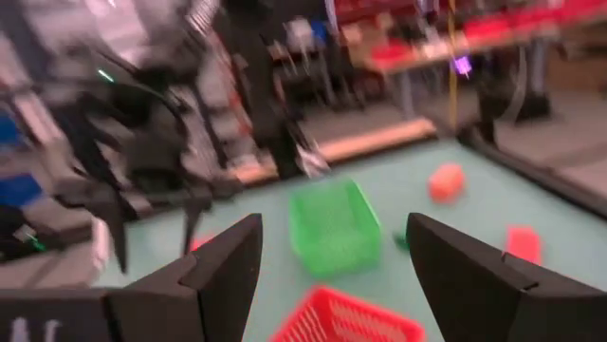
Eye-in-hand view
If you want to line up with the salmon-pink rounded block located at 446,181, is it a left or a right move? Right.
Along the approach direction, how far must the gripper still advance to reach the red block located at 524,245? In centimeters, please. Approximately 19.8 cm.
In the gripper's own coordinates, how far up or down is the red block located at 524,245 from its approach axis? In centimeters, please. 14.4 cm down.
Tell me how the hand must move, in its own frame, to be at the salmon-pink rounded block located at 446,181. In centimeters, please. 20.7 cm right, then 12.4 cm down, then 34.1 cm forward.
